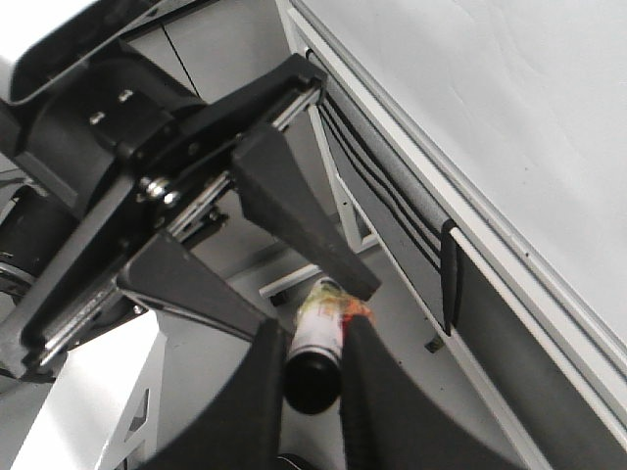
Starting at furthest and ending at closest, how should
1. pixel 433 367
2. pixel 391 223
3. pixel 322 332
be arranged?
pixel 433 367, pixel 391 223, pixel 322 332

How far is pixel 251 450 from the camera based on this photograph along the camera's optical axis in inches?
2.53

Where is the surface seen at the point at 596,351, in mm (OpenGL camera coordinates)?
(200, -91, -347)

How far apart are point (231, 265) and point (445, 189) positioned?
1.044 meters

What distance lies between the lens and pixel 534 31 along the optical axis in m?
0.247

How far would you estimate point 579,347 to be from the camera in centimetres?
35.5

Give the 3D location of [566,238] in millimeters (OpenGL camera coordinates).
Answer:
(157, -9, -306)

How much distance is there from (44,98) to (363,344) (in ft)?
0.465

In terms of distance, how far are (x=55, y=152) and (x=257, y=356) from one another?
0.397ft

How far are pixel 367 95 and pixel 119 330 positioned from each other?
38.4 centimetres

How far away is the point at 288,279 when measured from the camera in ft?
4.454

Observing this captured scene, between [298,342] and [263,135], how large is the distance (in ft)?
0.299

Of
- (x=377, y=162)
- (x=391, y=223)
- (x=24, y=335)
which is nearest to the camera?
(x=24, y=335)

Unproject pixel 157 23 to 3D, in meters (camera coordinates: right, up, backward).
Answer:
(-0.267, 0.336, -0.805)

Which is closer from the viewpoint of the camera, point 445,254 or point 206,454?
point 206,454

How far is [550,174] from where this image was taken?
29.0cm

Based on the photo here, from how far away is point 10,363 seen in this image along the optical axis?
0.488ft

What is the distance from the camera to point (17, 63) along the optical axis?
12.0cm

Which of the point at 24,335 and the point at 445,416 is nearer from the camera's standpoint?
the point at 445,416

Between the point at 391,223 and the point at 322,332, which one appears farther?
the point at 391,223

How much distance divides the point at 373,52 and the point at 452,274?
11.09 inches

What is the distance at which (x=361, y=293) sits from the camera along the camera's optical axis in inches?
6.95

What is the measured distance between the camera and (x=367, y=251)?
140.8 cm
